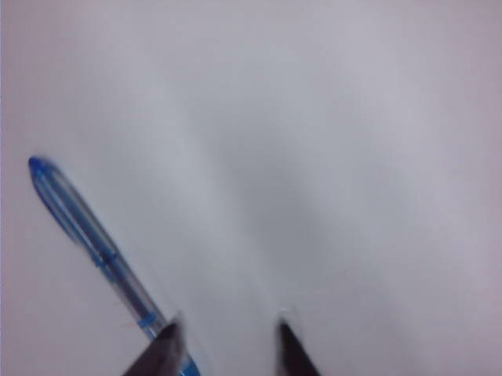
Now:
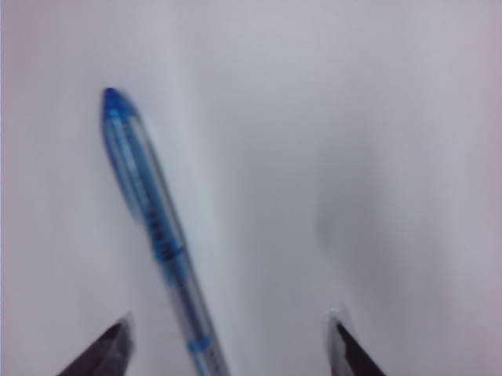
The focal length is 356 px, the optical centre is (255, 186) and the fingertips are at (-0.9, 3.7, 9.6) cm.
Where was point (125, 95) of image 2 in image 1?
[47, 160]
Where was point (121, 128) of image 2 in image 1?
[47, 182]
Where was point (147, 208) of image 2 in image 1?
[80, 231]
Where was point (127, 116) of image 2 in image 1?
[50, 172]
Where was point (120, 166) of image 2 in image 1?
[53, 207]
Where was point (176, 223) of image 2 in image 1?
[106, 237]
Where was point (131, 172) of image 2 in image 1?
[62, 210]
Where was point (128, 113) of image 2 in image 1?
[50, 171]
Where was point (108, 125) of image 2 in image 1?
[38, 182]
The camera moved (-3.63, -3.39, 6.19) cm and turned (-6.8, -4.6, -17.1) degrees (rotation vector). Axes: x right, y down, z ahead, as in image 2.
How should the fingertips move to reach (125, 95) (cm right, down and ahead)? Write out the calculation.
Match in image 1: (47, 160)
Lens distortion: small
With the camera's turn undone = (47, 160) rotated by (6.8, 4.6, 17.1) degrees = (101, 64)
Disparity in y = 64 - 95 = -31 px
Pixels from centre = 64 - 186 = -122 px
Depth = (focal length * move down - pixels from centre * move ahead) / disparity = (356 * (-3.39) - (-122) * 6.19) / (-31) = (-1206.84 - (-755.18)) / (-31) = -451.66 / (-31) = 14.6 cm
Right of the camera = (x - centre x) * depth / focal length = (125 - 255) * 14.6 / 356 = -5.3 cm
Down from the camera = (y - centre y) * depth / focal length = (95 - 186) * 14.6 / 356 = -3.7 cm
From the fingertips = (right, down, depth) - fingertips = (-5.3, -3.7, 14.6) - (-0.9, 3.7, 9.6) = (-4.4, -7.4, 5.0) cm
Would closing now pinch that exact spot? no
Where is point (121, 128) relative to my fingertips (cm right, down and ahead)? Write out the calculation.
Match in image 1: (47, 182)
Lens distortion: small
With the camera's turn undone = (47, 182) rotated by (6.8, 4.6, 17.1) degrees = (96, 85)
Disparity in y = 85 - 128 = -43 px
Pixels from centre = 85 - 186 = -101 px
Depth = (focal length * move down - pixels from centre * move ahead) / disparity = (356 * (-3.39) - (-101) * 6.19) / (-43) = (-1206.84 - (-625.19)) / (-43) = -581.65 / (-43) = 13.5 cm
Right of the camera = (x - centre x) * depth / focal length = (121 - 255) * 13.5 / 356 = -5.1 cm
Down from the camera = (y - centre y) * depth / focal length = (128 - 186) * 13.5 / 356 = -2.2 cm
From the fingertips = (right, down, depth) - fingertips = (-5.1, -2.2, 13.5) - (-0.9, 3.7, 9.6) = (-4.2, -5.9, 3.9) cm
Would closing now pinch that exact spot? no
